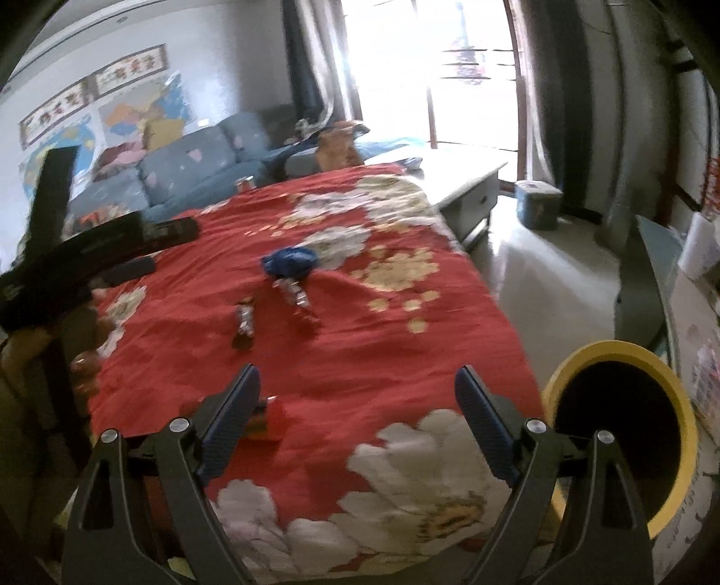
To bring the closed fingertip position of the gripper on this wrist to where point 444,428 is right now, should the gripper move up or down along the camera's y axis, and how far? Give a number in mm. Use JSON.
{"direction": "down", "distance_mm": 53}

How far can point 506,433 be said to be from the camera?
6.9 cm

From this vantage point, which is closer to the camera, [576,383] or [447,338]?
[447,338]

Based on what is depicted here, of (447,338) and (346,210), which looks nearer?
(447,338)

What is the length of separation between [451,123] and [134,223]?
8.383ft

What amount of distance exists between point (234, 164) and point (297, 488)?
9.013ft

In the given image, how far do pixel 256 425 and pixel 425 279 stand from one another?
0.22 m

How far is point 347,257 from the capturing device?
1.172 feet

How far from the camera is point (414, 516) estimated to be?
132 millimetres

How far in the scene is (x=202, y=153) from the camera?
6.881ft

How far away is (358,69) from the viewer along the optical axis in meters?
2.09

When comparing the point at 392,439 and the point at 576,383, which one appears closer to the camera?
the point at 392,439

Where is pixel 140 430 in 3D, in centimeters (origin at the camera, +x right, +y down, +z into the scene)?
(-21.8, 13.5, 18.7)

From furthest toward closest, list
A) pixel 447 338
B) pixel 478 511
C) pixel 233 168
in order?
pixel 233 168 → pixel 447 338 → pixel 478 511

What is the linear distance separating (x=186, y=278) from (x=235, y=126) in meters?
2.74

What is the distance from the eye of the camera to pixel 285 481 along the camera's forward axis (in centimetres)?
15.0

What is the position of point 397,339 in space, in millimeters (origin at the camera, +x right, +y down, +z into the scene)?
(34, 38, 237)

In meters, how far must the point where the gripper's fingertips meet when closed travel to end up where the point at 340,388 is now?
0.09

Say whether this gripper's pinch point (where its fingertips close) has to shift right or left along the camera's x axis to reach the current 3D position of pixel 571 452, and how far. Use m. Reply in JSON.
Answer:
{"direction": "right", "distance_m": 0.064}

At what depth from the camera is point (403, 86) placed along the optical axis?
1986 mm

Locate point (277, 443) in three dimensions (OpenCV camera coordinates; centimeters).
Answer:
(-5.9, 10.7, 17.5)

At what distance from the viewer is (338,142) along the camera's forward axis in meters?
0.97

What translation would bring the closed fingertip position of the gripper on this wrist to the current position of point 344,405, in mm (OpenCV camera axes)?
(-11, 47, 69)

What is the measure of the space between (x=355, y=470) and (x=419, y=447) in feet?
0.14

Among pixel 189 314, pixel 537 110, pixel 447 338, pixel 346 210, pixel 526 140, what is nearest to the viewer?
pixel 447 338

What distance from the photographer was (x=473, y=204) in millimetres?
1101

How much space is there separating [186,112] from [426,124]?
8.092 feet
